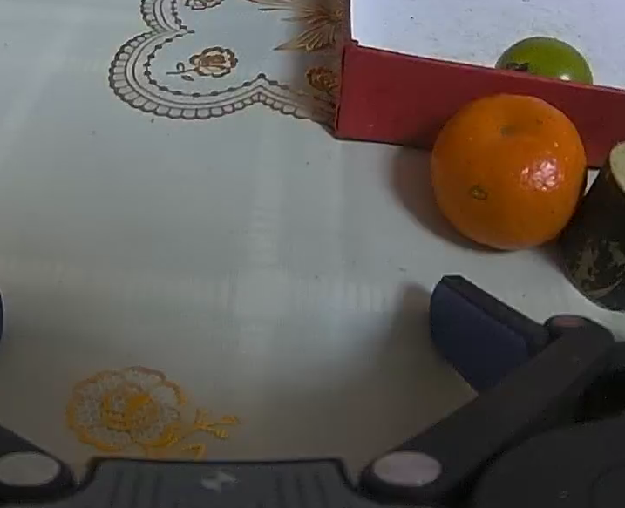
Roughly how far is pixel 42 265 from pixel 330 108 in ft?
0.368

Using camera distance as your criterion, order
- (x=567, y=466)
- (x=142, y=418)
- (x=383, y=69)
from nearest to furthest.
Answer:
(x=567, y=466) < (x=142, y=418) < (x=383, y=69)

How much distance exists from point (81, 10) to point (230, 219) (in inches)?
5.76

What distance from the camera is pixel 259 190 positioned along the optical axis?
18.9 centimetres

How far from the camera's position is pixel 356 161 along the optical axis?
20.3cm

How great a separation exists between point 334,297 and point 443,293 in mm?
34

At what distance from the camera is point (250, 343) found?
152mm

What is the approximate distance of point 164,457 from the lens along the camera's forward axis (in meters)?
0.129

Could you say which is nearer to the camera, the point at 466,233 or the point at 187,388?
the point at 187,388

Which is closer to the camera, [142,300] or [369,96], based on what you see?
[142,300]

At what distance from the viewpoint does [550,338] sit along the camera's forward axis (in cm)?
10.3

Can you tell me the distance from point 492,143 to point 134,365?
0.343 ft

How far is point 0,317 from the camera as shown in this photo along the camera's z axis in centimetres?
13.4

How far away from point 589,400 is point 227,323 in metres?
0.089

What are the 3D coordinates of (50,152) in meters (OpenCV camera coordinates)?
(-0.083, -0.031, 0.193)

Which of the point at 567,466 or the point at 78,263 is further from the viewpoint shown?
the point at 78,263

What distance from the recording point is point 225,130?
0.208 metres

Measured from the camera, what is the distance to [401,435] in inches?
5.44

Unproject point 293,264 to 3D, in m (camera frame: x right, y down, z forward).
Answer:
(-0.005, 0.003, 0.171)

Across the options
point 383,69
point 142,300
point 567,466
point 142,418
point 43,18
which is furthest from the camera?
point 43,18

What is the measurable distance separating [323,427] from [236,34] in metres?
0.174

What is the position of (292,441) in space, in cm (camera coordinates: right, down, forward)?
(-0.3, 4.0, 13.5)

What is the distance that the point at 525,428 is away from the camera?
76 millimetres
